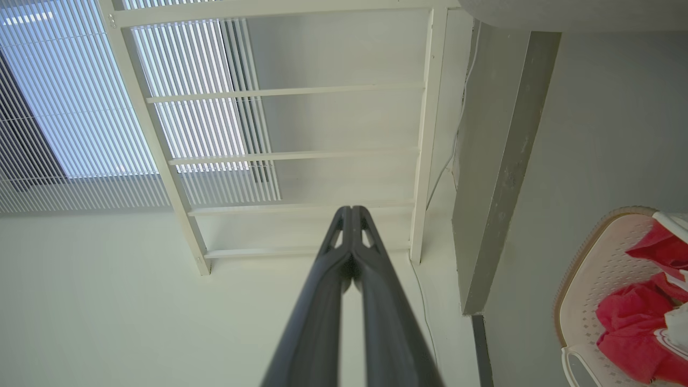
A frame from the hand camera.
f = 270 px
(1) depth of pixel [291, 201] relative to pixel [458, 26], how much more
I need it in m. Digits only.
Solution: 0.333
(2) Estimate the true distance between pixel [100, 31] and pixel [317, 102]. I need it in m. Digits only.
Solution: 0.768
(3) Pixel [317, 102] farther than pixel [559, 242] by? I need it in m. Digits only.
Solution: 0.395
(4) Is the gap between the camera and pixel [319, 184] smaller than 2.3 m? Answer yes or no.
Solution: yes
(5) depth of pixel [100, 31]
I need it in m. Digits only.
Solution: 0.839
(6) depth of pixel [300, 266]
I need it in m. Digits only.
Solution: 1.039
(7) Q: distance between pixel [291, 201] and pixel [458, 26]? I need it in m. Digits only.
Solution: 0.889
